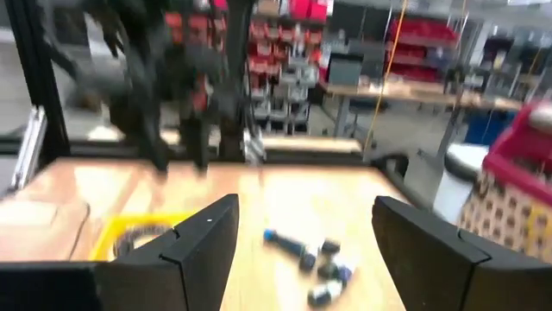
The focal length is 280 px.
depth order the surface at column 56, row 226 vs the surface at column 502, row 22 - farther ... surface at column 502, row 22
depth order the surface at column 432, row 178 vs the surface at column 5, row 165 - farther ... surface at column 432, row 178
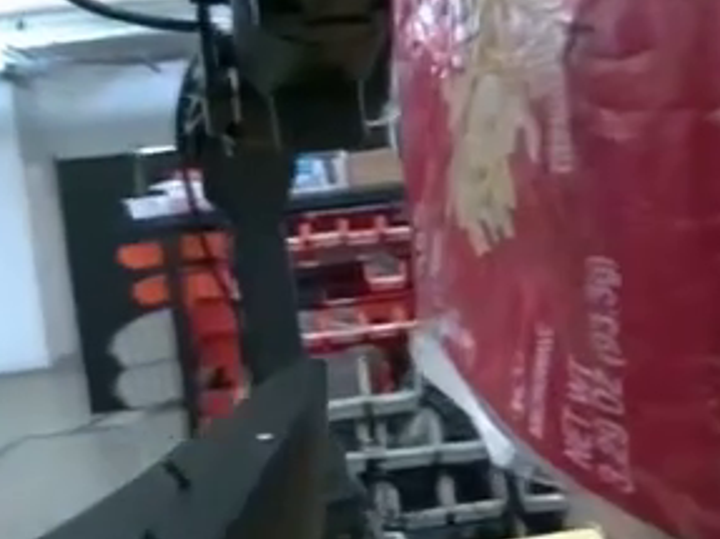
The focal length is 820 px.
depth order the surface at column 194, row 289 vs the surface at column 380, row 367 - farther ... surface at column 194, row 289
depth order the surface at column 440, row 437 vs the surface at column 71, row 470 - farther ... surface at column 71, row 470
